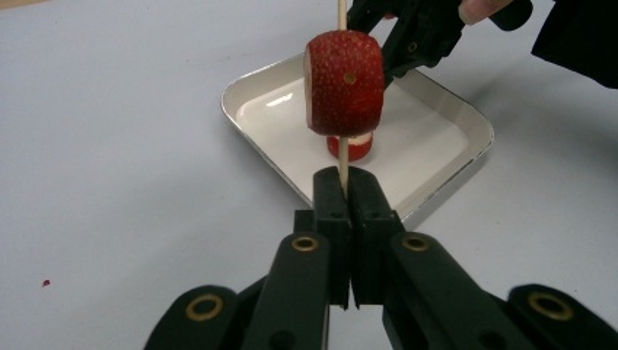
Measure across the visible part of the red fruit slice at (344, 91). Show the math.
True span ≈ 2.9 cm
Edge pixels: (344, 29), (344, 136)
Span in pixels = 136 - 29 = 107 px
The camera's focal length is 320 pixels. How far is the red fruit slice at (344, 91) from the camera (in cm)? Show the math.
Distance from the camera = focal length · true span / span in pixels = 320 · 2.9 / 107 = 8.7 cm
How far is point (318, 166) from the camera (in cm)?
20.5
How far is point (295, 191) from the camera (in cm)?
17.6
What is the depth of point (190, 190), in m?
0.189
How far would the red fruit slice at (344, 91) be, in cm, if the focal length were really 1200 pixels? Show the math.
Distance from the camera = focal length · true span / span in pixels = 1200 · 2.9 / 107 = 32.5 cm
